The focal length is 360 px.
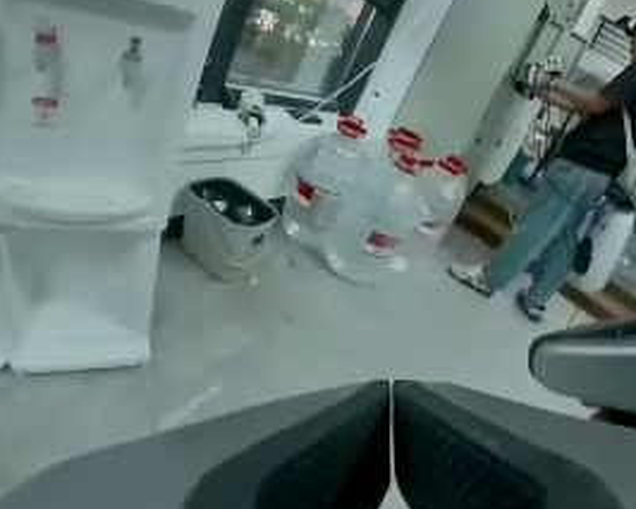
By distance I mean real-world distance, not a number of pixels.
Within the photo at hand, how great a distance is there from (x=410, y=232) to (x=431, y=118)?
0.776 m

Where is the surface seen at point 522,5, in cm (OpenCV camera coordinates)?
(91.8, -115.4, 126.0)

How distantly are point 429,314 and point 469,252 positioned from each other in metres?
0.822

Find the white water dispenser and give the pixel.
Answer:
(89, 82)

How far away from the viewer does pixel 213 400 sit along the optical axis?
812 mm

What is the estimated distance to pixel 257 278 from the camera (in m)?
1.189

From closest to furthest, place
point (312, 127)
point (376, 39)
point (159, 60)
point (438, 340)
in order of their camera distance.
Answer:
1. point (159, 60)
2. point (438, 340)
3. point (312, 127)
4. point (376, 39)

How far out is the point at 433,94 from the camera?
1.632 m

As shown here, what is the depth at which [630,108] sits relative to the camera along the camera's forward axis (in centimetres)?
107.0

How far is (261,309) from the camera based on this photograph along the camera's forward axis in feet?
3.569

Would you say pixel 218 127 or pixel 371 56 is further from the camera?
pixel 371 56

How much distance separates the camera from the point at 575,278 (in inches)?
57.12

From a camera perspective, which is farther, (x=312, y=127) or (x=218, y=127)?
(x=312, y=127)

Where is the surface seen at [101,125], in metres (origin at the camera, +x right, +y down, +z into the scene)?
(-0.324, -0.180, 0.487)

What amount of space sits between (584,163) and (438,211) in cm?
66.6

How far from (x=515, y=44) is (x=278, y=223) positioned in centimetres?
136.8

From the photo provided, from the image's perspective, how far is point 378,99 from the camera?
69.64 inches

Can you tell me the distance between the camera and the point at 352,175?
127.0cm
